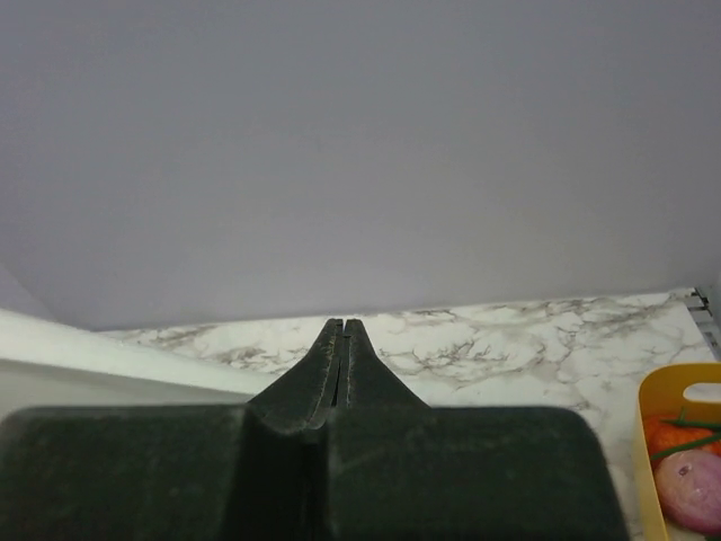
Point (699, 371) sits 46 cm from the camera.
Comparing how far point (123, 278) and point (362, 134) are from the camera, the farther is point (123, 278).
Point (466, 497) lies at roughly 3 cm from the camera.
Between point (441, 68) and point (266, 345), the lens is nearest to point (441, 68).
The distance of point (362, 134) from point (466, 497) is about 57 cm.
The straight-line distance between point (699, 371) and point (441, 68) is 43 cm.
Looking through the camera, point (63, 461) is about 3 cm away.
